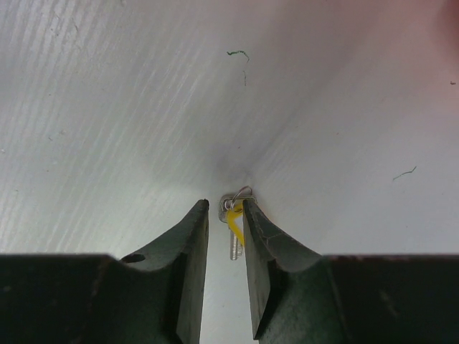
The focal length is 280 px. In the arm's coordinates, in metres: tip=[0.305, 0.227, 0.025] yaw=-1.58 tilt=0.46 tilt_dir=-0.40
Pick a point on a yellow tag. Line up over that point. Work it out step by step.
Yellow tag: at (234, 228)
Going straight down, the gripper lands at: (220, 189)
Gap right in the picture ≈ 0.008 m
Gap up in the picture ≈ -0.027 m
Picture right, in the arm's axes = (cos(yaw), sin(yaw)) = (cos(-1.58), sin(-1.58)) = (-0.009, -1.000)
Picture up, in the arm's axes = (-sin(yaw), cos(yaw)) = (1.000, -0.009)
Move = gap right × picture right + gap up × picture up = 0.008 × (-0.009, -1.000) + (-0.027) × (1.000, -0.009) = (-0.027, -0.008) m
New position = tip + move = (0.305, 0.227) + (-0.027, -0.008) = (0.278, 0.219) m
Length of the move = √((-0.027)² + (-0.008)²) = 0.028 m
Lined up before the move (within 0.02 m)? 0.028 ≥ 0.02, so no
